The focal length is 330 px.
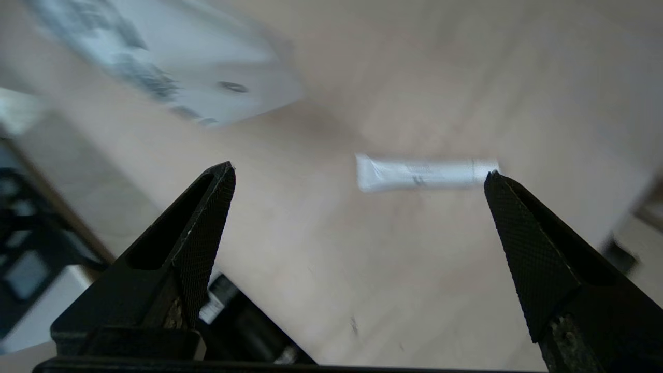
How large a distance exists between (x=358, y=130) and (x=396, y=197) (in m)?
0.045

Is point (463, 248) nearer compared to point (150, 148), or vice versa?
point (463, 248)

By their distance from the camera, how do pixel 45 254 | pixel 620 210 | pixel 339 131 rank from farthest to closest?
pixel 45 254
pixel 339 131
pixel 620 210

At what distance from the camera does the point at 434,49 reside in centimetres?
18.9

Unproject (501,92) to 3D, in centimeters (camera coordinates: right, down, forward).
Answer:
(8.8, -5.0, 17.3)

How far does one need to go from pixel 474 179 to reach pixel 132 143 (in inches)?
9.31

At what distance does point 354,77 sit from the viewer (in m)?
0.201

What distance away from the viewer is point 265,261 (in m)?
0.198

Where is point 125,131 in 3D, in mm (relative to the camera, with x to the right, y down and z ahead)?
(-158, -43, 250)

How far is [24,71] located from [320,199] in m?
0.319

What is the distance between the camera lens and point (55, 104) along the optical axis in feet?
0.926

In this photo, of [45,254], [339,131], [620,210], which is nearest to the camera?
[620,210]

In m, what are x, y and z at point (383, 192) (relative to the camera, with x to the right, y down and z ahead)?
(0.029, 0.003, 0.192)

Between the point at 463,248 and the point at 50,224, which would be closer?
the point at 463,248

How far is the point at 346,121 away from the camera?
19.8cm

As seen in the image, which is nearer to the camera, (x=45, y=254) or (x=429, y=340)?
(x=429, y=340)

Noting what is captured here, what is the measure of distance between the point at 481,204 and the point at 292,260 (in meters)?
0.110

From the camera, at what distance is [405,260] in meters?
0.185

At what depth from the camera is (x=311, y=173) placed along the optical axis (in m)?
0.198

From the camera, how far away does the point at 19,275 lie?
1.534 ft

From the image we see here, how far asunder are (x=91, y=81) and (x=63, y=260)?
1.008 ft

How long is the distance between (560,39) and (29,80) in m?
0.415

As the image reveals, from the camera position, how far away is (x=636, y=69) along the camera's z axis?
0.156 m
